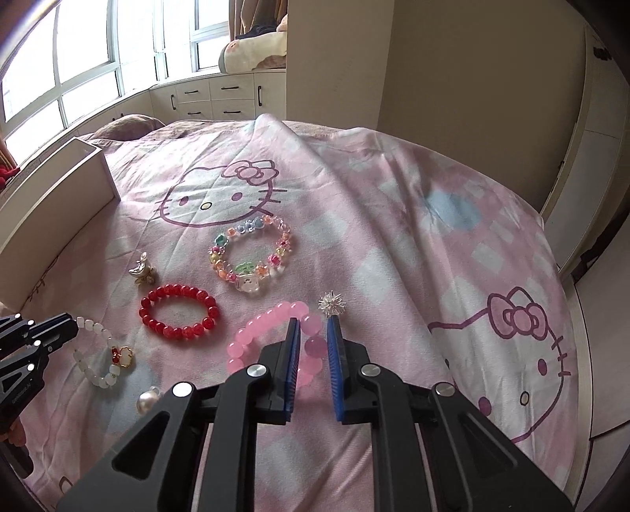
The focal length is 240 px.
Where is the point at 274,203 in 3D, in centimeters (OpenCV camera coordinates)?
(-4.3, -6.2, 24.9)

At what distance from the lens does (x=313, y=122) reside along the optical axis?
863mm

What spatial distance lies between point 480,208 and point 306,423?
0.322 m

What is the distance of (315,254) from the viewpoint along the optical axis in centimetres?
20.9

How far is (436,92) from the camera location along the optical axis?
643 millimetres

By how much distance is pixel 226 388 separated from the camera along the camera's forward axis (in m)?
0.068

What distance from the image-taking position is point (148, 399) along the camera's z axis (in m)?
0.125

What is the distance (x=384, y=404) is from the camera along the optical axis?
0.202 ft

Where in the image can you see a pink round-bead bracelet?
[249,337]

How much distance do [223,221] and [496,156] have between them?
1041mm

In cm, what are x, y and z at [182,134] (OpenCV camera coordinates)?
(-30.0, -28.9, 43.3)

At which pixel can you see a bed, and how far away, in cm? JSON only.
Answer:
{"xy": [393, 220], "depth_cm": 23.7}

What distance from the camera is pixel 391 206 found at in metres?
0.251

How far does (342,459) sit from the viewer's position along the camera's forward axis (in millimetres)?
113

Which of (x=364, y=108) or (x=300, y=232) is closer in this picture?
(x=300, y=232)

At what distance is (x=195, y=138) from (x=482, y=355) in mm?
547

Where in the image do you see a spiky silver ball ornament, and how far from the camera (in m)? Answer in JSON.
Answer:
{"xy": [332, 304], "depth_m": 0.177}

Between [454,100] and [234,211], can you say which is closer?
[234,211]

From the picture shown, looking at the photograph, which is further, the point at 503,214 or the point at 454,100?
the point at 454,100

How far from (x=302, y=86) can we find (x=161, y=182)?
0.743m

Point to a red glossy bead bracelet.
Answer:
(179,313)
